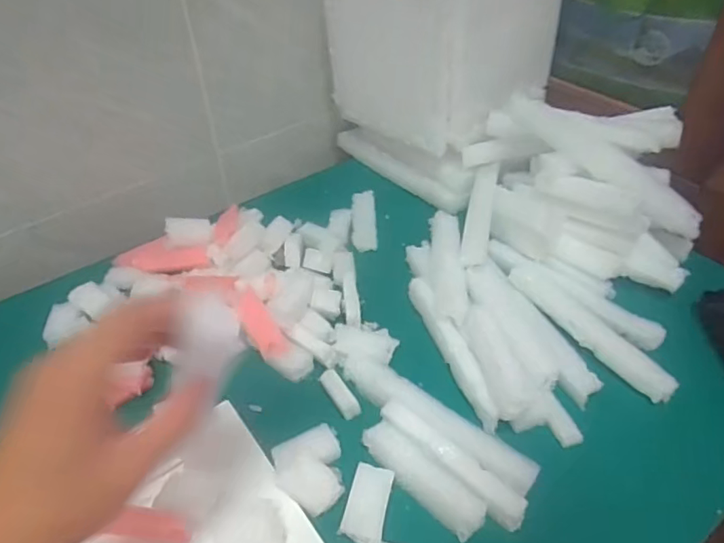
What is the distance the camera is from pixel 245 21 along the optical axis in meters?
0.671

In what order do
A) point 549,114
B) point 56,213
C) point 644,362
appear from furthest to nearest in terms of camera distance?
point 56,213, point 549,114, point 644,362

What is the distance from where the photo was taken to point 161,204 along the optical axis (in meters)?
0.712

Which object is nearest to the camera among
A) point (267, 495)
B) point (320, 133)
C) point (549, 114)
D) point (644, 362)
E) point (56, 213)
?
point (267, 495)

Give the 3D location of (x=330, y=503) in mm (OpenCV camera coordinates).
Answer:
(-24, 176, 408)

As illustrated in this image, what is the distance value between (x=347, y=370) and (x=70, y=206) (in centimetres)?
41.7

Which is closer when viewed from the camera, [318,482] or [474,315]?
[318,482]

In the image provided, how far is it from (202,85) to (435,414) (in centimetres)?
48.7

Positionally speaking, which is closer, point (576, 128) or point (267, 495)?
point (267, 495)

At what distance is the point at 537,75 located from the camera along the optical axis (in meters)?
0.713

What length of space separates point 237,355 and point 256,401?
0.164ft

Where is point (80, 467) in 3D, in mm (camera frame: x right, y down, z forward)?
(-122, 85, 234)

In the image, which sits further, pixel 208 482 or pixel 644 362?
pixel 644 362

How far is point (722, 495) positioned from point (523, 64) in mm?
520

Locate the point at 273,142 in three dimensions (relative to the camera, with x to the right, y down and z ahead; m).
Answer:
(-0.126, -0.183, 0.769)

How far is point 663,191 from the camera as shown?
57.4cm

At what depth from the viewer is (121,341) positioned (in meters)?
0.247

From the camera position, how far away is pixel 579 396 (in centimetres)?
47.4

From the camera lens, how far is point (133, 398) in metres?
0.253

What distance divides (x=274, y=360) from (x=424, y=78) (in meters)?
0.369

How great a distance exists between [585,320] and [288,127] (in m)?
0.479

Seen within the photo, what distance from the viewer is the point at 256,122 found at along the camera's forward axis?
0.740m

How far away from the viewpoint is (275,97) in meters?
0.744
